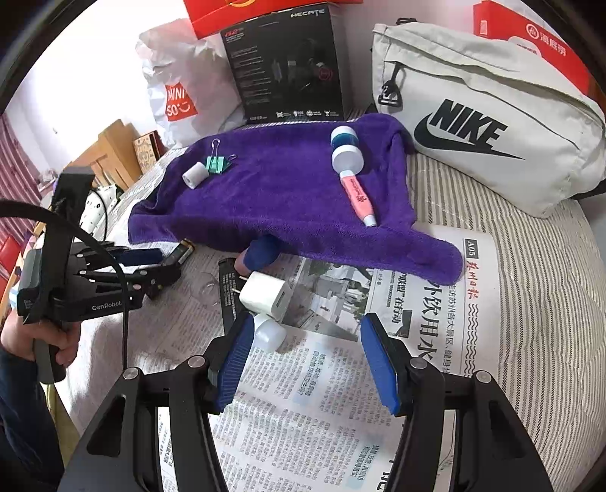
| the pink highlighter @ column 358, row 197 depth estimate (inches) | 9 |
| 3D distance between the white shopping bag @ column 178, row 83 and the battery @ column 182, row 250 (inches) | 13 |
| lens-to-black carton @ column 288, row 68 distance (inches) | 12 |
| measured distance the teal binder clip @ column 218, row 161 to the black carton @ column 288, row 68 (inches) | 8 |
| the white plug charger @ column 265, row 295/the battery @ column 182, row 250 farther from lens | battery |
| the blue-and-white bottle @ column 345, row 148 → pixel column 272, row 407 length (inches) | 10 |
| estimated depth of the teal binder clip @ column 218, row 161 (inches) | 12 |
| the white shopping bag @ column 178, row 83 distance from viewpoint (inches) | 11 |
